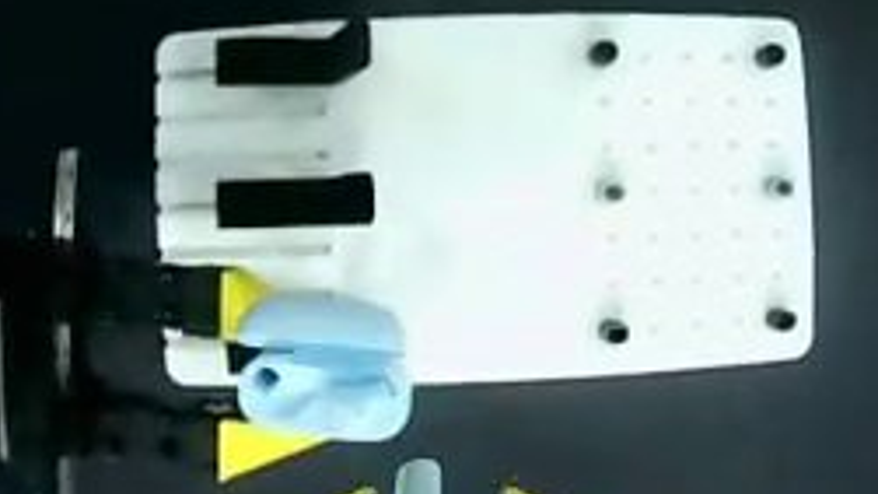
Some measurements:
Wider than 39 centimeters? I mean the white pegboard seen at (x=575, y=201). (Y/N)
N.
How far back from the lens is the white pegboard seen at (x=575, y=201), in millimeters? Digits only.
317
